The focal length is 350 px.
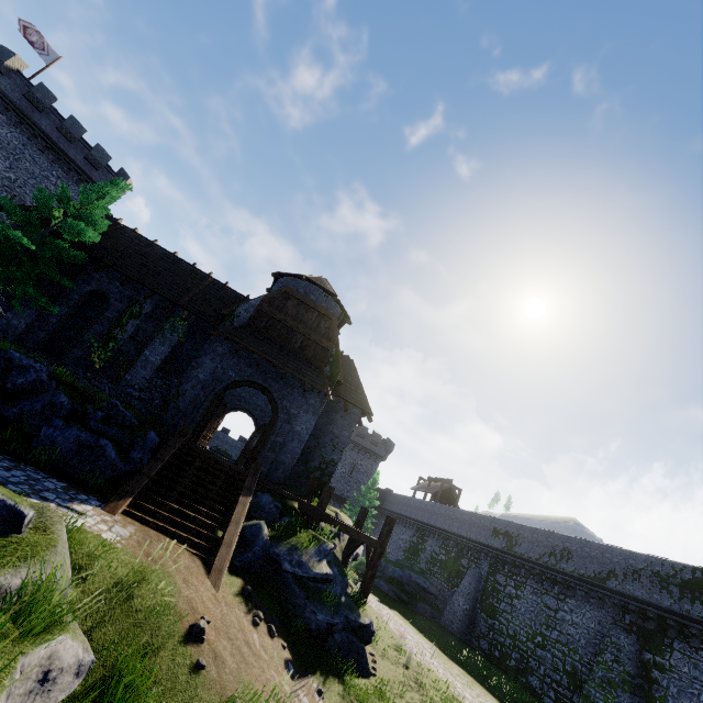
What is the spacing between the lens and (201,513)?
34.1 ft

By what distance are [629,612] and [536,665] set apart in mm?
7716

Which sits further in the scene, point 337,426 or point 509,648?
point 509,648

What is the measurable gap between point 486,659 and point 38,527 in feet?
107

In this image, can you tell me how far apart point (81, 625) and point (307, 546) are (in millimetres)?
7129

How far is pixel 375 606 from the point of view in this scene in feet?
73.9

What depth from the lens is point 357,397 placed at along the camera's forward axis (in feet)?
70.5

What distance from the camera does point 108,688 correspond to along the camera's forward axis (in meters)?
5.04

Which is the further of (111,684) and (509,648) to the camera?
(509,648)

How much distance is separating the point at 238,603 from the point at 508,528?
30.1m

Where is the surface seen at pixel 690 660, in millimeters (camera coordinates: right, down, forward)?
(17353, 15834, 18000)

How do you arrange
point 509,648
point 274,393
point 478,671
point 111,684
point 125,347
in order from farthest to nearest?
point 509,648 → point 478,671 → point 125,347 → point 274,393 → point 111,684

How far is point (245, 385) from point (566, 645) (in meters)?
27.0

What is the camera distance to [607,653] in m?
20.2

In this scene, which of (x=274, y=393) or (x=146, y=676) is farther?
(x=274, y=393)

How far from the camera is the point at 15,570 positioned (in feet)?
14.6

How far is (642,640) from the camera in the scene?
2003 cm

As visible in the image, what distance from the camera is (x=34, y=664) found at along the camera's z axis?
388cm

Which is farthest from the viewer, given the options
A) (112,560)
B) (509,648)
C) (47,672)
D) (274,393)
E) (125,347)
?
(509,648)

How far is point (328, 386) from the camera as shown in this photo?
18031 millimetres

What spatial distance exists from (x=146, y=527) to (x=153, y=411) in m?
9.98

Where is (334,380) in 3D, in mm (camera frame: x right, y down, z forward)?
(-882, 1507, 18203)

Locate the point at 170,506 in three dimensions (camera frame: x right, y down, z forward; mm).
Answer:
(-5092, 4380, 9906)
